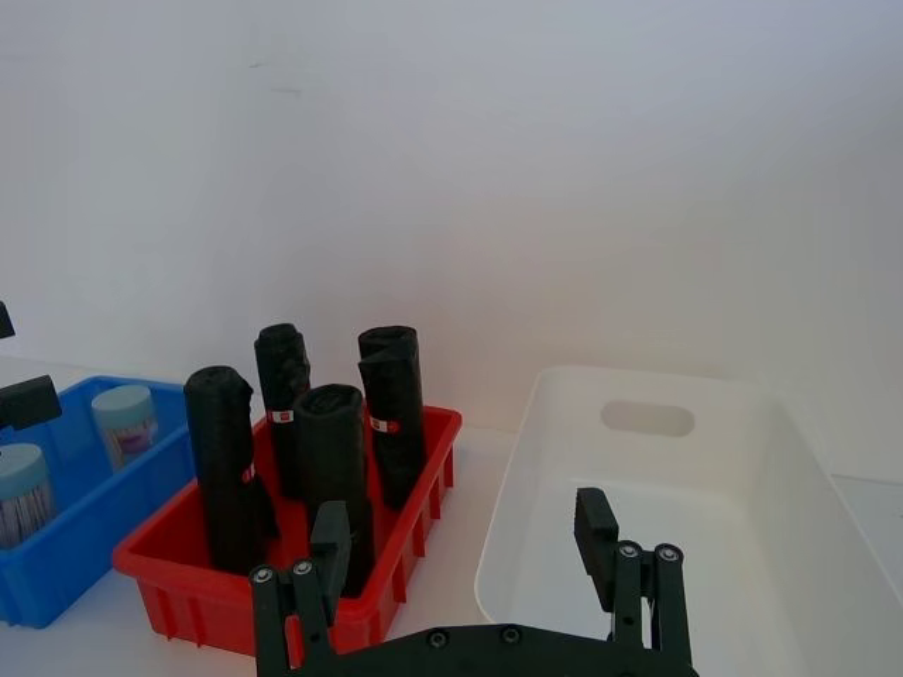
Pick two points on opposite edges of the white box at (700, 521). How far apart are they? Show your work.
True span ~ 19.0 cm
Opposite edges: (690, 621), (715, 379)
Span in the image = sqrt((715 - 690)**2 + (621 - 379)**2) = 243 px
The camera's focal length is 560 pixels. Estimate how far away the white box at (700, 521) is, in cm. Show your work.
Distance = focal length * true span / span in the image = 560 * 19.0 / 243 = 43.8 cm
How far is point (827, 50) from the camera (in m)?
0.41
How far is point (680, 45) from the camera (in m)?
0.44
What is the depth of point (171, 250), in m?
0.66
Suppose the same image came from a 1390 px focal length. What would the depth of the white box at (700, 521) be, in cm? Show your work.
Distance = focal length * true span / span in the image = 1390 * 19.0 / 243 = 108.7 cm
